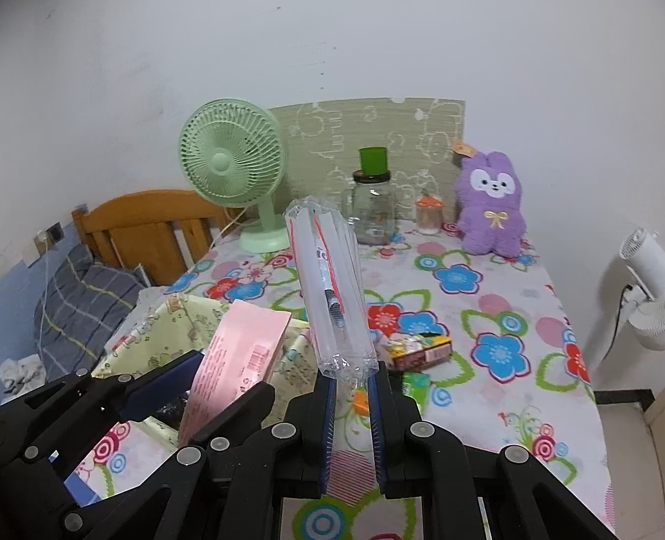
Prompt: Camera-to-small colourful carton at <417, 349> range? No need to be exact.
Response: The depth of the small colourful carton at <417, 349> is 0.31 metres.

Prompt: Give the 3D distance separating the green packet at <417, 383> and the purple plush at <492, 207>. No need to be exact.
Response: Straight-line distance, the green packet at <417, 383> to the purple plush at <492, 207>: 0.38 metres.

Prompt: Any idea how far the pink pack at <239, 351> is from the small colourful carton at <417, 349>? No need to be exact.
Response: Taking depth into account, the pink pack at <239, 351> and the small colourful carton at <417, 349> are 0.22 metres apart.

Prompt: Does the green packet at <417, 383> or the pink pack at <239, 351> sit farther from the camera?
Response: Of the green packet at <417, 383> and the pink pack at <239, 351>, the one farther from the camera is the green packet.

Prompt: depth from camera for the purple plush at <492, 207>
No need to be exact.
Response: The scene depth at the purple plush at <492, 207> is 0.50 metres.

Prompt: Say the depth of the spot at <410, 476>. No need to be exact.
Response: The estimated depth of the spot at <410, 476> from the camera is 0.06 metres.

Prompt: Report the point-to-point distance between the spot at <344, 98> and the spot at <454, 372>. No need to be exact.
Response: The 3D distance between the spot at <344, 98> and the spot at <454, 372> comes to 0.58 metres.

